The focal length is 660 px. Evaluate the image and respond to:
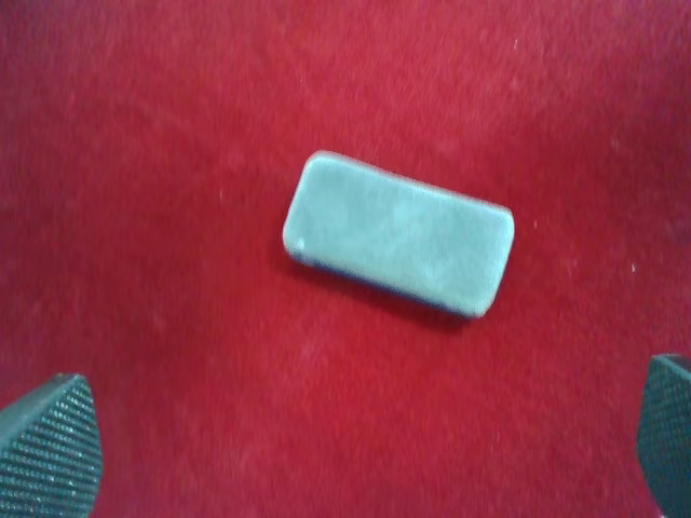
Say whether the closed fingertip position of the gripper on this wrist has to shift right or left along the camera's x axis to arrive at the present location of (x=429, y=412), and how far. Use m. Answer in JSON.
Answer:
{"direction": "right", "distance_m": 0.037}

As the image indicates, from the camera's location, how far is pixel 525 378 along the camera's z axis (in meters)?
0.338

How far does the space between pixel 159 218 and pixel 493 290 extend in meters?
0.186

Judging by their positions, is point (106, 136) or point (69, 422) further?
point (106, 136)

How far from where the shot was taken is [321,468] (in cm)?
33.1

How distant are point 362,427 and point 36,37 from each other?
11.79 inches

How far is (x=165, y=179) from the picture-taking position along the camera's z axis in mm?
373

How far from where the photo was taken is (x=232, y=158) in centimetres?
37.5

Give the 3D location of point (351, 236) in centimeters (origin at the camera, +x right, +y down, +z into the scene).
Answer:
(0.1, -1.2, 33.3)

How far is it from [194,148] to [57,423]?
0.289 m

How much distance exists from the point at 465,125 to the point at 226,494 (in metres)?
0.235

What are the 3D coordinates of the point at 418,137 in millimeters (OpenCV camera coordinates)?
(39, -70, 373)

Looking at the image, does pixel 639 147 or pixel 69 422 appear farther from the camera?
pixel 639 147

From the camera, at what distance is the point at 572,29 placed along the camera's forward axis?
386 mm

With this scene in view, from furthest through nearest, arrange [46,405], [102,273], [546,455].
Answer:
[102,273]
[546,455]
[46,405]

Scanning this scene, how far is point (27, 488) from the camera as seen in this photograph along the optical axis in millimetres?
96

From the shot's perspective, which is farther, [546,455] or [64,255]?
[64,255]

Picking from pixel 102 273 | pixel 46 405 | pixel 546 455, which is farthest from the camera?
pixel 102 273

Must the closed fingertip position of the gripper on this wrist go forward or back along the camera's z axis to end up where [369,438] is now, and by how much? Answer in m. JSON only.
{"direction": "forward", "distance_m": 0.214}

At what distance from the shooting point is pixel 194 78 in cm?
38.8

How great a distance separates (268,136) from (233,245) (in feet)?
0.219

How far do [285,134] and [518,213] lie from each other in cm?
13.8

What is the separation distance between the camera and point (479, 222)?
33.2cm

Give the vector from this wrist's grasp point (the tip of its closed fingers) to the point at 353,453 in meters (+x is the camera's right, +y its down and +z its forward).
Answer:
(-0.001, 0.069, 0.212)

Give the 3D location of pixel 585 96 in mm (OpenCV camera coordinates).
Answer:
(134, -93, 375)

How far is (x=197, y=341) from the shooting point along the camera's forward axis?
349 mm

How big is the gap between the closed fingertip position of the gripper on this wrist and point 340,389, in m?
0.224
